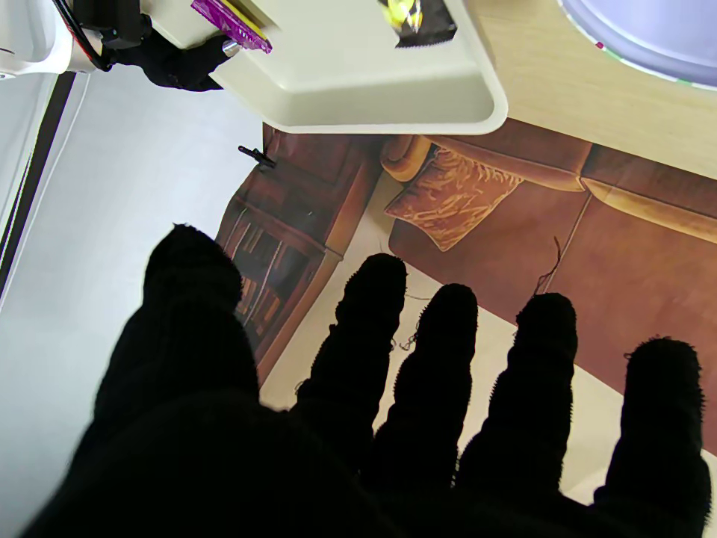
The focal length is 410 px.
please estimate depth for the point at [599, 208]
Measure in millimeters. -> 715 millimeters, roughly.
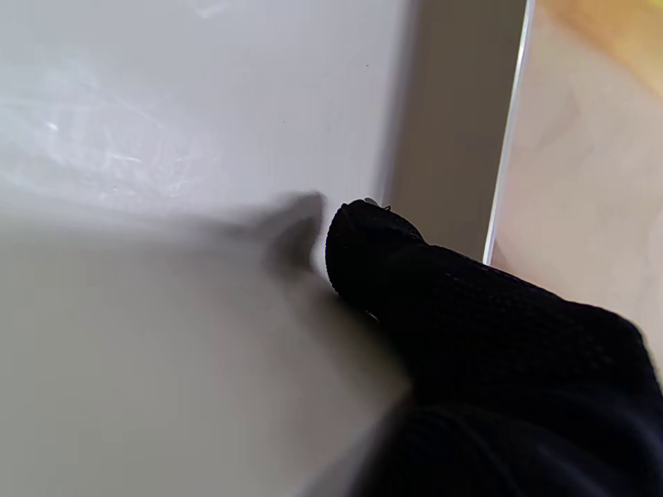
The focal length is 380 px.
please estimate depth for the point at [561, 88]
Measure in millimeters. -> 665 millimeters, roughly.
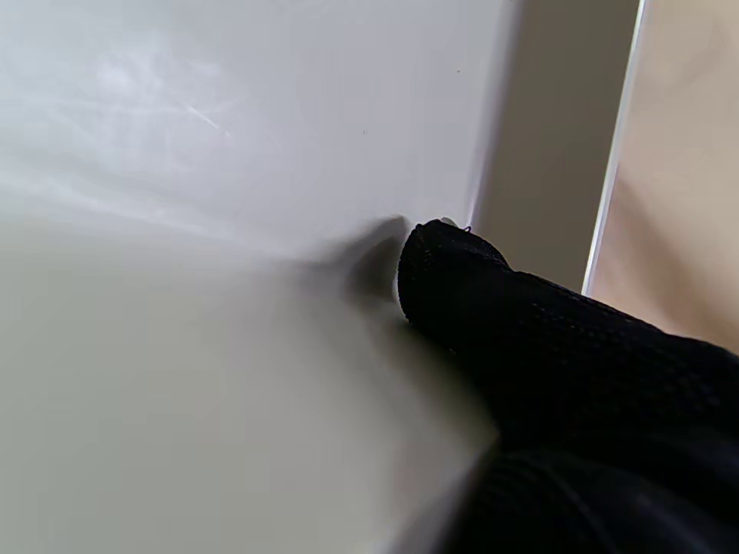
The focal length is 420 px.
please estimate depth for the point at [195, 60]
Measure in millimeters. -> 94 millimeters, roughly.
